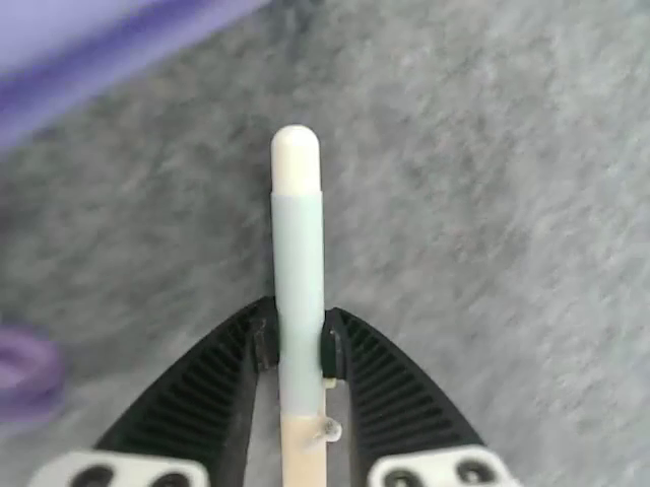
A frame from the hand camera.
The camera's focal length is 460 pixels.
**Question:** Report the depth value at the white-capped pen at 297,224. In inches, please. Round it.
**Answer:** The depth of the white-capped pen at 297,224 is 4 inches.

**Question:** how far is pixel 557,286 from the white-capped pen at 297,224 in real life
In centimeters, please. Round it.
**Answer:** Between the white-capped pen at 297,224 and pixel 557,286, the distance is 10 centimeters.

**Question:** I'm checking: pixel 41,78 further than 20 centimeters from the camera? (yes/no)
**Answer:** no

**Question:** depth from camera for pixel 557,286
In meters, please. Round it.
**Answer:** From where the picture was taken, pixel 557,286 is about 0.15 meters away.

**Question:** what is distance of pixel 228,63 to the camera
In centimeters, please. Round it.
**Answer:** The depth of pixel 228,63 is 11 centimeters.

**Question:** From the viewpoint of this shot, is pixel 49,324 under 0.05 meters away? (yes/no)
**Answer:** no

